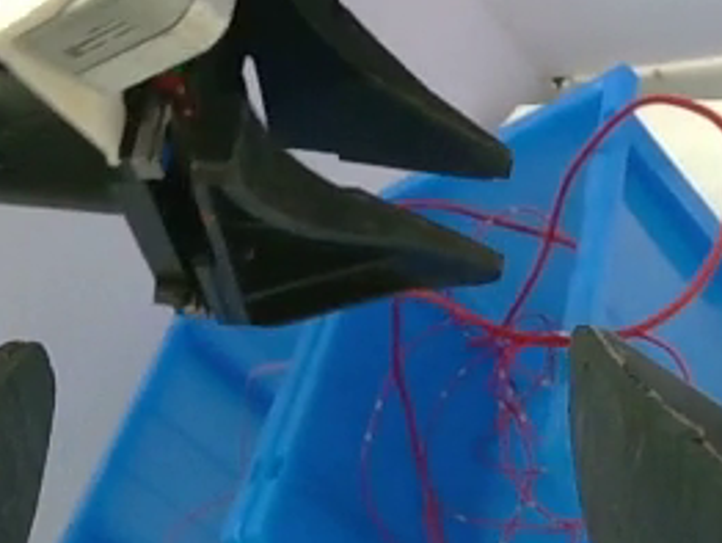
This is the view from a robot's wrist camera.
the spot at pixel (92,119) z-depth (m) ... 0.239
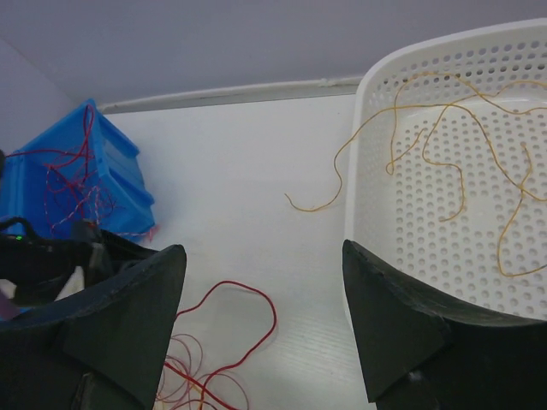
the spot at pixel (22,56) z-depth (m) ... 0.709
